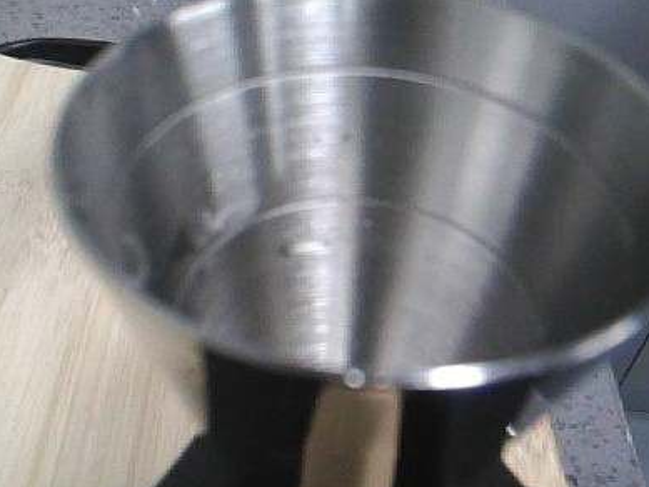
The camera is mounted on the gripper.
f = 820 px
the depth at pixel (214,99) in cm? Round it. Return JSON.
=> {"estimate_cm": 10}
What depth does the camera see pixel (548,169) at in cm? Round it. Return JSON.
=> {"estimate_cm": 10}
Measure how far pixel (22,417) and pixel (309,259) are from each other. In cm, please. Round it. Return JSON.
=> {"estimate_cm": 11}
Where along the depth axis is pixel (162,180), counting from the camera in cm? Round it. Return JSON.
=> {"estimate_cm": 9}
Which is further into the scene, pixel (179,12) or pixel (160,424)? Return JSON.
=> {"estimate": "pixel (160,424)"}
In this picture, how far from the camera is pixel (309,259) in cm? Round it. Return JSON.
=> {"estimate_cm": 12}
